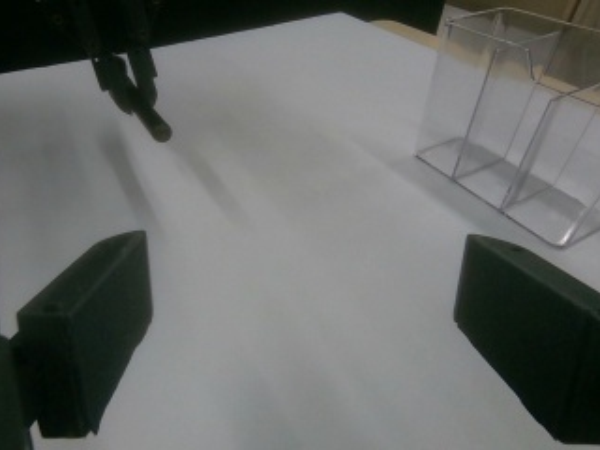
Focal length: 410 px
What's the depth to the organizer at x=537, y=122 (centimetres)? 24cm
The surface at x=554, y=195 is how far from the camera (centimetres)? 25cm
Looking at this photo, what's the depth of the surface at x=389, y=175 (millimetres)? 315mm
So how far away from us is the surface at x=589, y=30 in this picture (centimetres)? 26cm
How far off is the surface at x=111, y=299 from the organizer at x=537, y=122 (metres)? 0.25m
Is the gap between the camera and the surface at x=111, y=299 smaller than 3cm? no
